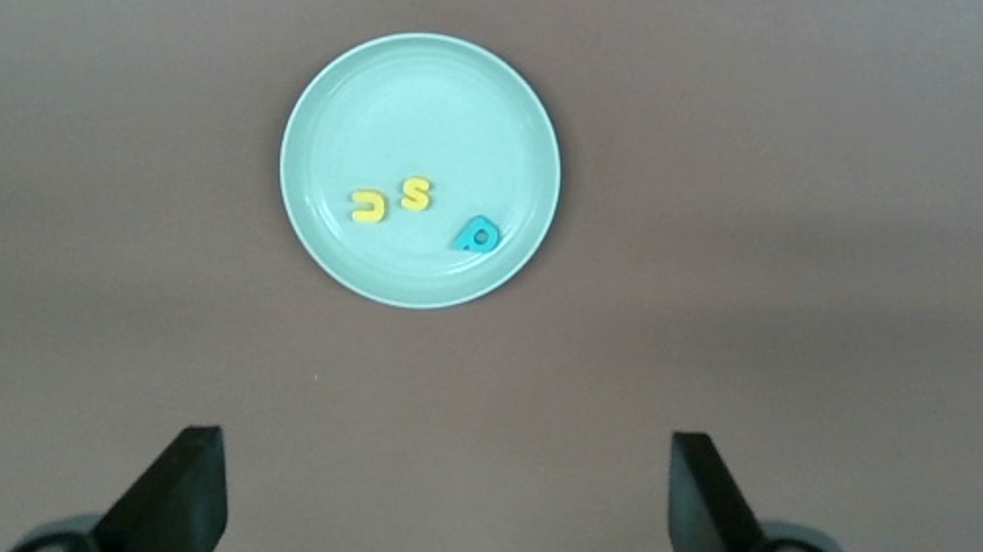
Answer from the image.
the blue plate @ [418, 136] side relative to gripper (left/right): Left.
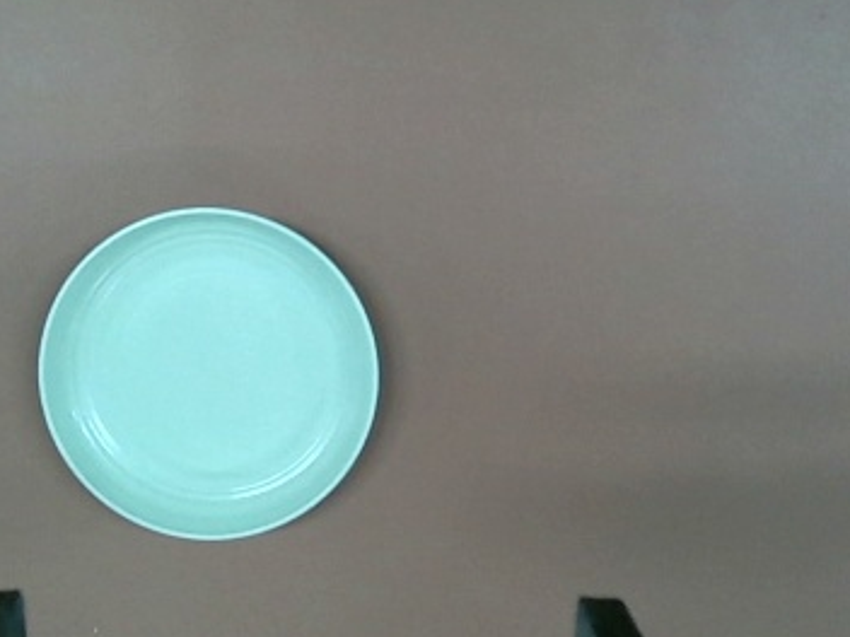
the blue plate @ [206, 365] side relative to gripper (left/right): Left.
